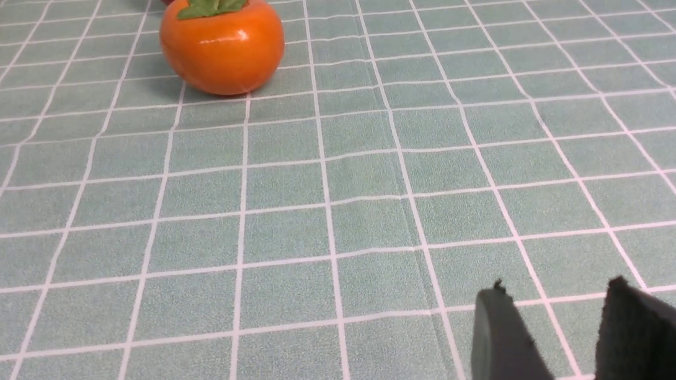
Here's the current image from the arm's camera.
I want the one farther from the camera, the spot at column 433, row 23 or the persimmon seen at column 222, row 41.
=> the spot at column 433, row 23
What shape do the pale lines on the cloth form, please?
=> A grid of four-sided cells
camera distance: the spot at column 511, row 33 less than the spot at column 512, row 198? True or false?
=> false
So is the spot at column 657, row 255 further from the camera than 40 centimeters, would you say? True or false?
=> false
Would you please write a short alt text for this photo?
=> An orange persimmon sits on a green checked cloth, with dark gripper fingers in the lower right corner.
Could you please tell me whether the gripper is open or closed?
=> The gripper appears to be open, with a gap between its two dark fingers.
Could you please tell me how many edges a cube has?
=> Twelve edges
